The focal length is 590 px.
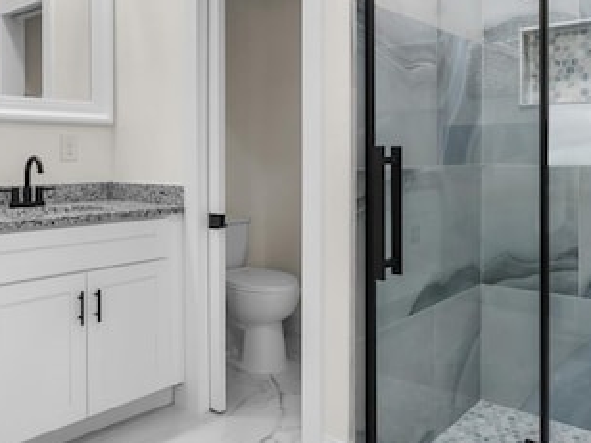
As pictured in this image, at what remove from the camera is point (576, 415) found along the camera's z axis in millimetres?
1931

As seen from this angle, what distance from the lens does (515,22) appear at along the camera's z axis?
1860 mm

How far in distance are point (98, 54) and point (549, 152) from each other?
2.04m

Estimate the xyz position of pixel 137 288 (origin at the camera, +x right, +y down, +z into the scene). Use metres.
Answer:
(-0.61, 0.26, 2.41)

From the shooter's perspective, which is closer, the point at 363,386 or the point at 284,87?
the point at 363,386

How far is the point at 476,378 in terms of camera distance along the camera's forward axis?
2.23 metres

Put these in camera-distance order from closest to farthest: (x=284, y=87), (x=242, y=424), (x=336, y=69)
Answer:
(x=336, y=69)
(x=242, y=424)
(x=284, y=87)

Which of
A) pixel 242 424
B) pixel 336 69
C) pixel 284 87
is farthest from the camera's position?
pixel 284 87

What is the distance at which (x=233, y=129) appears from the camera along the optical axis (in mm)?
3529

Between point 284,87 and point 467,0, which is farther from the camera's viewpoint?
point 284,87

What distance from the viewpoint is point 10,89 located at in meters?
2.53

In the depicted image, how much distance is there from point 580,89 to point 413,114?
622 millimetres

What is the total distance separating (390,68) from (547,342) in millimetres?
1028

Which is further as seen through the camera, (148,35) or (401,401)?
(148,35)

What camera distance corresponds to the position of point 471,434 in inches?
84.1

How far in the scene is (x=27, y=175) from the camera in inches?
95.1

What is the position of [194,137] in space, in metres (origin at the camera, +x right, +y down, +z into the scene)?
(-0.40, -0.35, 2.44)

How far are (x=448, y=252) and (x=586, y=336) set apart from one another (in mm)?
552

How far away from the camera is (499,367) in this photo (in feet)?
7.05

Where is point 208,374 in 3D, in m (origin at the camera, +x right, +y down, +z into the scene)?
(-0.35, 0.63, 2.55)

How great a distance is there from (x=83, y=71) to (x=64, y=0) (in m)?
0.31

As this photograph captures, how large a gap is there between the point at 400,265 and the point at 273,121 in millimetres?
1718

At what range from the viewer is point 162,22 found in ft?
8.40
